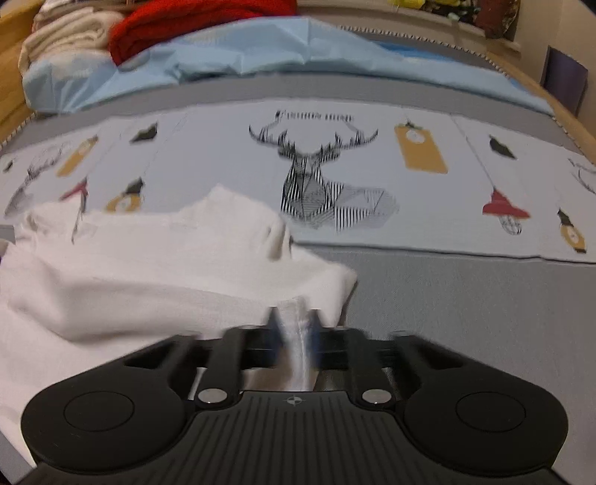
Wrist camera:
Query: Assess if point column 502, row 213 is at a larger distance from the camera than the shirt near column 149, row 269. Write 1 for yes and 0 for no.
Result: 1
Query: Any idea how far the shirt near column 149, row 269 is from point column 91, row 200? In centimetres, please.
Result: Roughly 22.4cm in a straight line.
Query: what depth is point column 330, row 231 at
In centimetres, please.
Result: 25.8cm.
Query: Find the distance between point column 234, row 47 and the camera. In centimetres, please.
Result: About 52.8cm.
